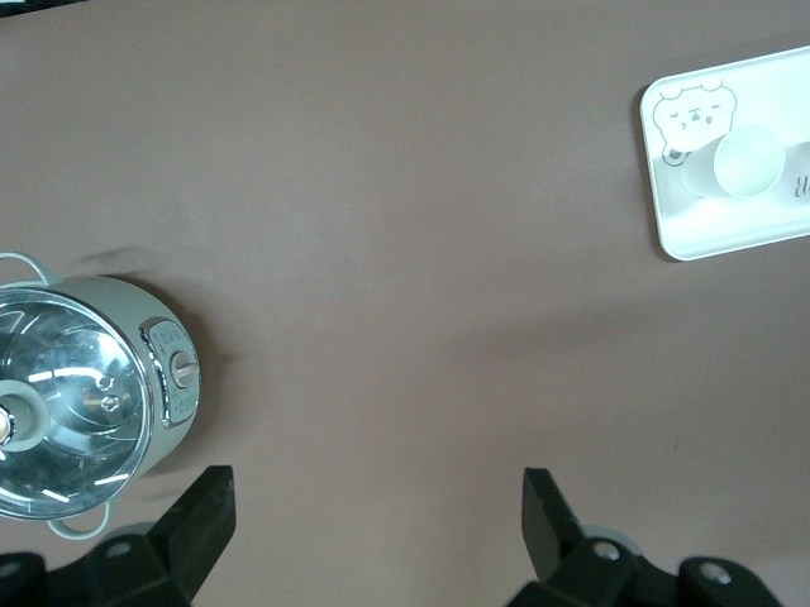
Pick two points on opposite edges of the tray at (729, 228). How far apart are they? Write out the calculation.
Real size: about 22.2 cm
Opposite edges: (722, 65), (749, 246)
Size in pixels = sqrt((749 - 722)^2 + (246 - 65)^2) = 183 px
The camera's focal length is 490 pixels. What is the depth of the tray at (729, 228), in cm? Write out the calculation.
Depth = focal length * real size / size in pixels = 490 * 22.2 / 183 = 59.4 cm
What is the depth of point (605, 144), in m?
0.597
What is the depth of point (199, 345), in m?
0.622
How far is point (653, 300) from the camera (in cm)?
62.0
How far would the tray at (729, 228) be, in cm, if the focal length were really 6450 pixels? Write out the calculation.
Depth = focal length * real size / size in pixels = 6450 * 22.2 / 183 = 782.5 cm
